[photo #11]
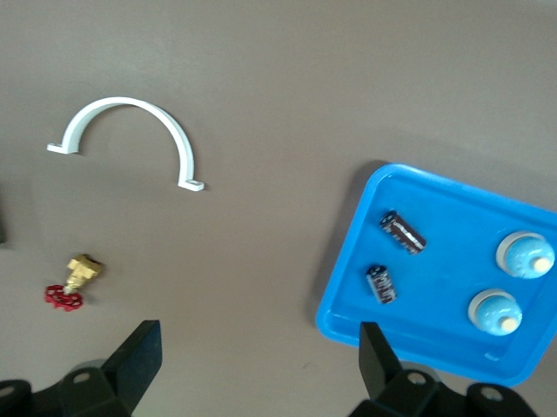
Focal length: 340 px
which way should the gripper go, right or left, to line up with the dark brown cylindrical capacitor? right
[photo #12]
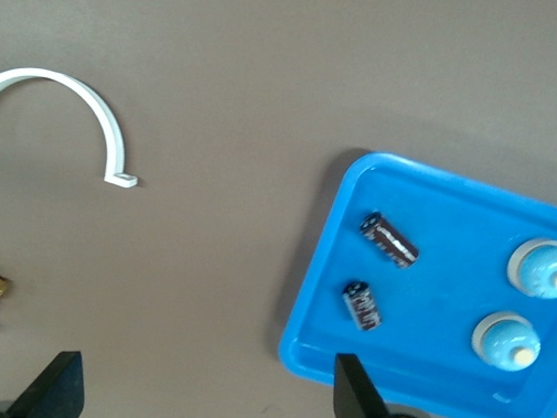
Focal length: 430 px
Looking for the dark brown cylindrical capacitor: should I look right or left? right
